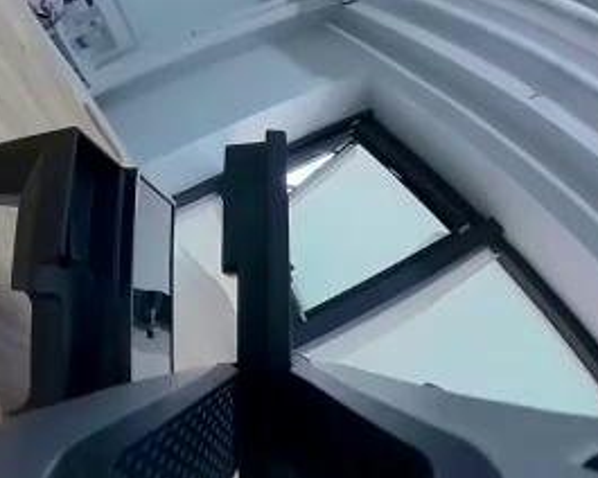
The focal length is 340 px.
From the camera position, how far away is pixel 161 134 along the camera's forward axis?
1.59m

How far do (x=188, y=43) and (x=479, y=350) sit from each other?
207.8 cm

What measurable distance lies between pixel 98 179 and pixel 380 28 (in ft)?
6.63

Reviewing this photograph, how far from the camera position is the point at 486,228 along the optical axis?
1328 mm

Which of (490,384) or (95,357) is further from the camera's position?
(490,384)

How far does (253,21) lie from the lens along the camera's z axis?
1.76m

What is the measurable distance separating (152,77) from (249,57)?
2.068 feet

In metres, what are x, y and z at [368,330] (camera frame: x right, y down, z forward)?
(0.265, 0.347, 1.282)

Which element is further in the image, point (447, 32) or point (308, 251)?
point (308, 251)

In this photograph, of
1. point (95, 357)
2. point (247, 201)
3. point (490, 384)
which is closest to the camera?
point (247, 201)

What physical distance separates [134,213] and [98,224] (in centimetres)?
1.9

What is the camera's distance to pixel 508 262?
1.30 meters

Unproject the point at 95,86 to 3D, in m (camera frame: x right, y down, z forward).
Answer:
(-1.159, -0.861, 1.635)

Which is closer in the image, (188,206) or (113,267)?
(113,267)

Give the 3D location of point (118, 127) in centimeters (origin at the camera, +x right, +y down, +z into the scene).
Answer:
(-101.4, -62.0, 169.8)

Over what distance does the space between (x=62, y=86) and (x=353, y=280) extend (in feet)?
4.52

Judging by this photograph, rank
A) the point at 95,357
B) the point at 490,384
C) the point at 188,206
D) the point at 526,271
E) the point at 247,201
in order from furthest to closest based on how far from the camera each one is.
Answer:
1. the point at 188,206
2. the point at 526,271
3. the point at 490,384
4. the point at 95,357
5. the point at 247,201

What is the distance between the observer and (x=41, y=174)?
108 millimetres

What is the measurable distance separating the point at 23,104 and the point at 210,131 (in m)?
1.36

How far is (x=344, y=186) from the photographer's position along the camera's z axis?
6.072ft

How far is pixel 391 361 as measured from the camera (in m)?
1.23

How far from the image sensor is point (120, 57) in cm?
180.5

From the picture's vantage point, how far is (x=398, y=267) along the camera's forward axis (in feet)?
4.32
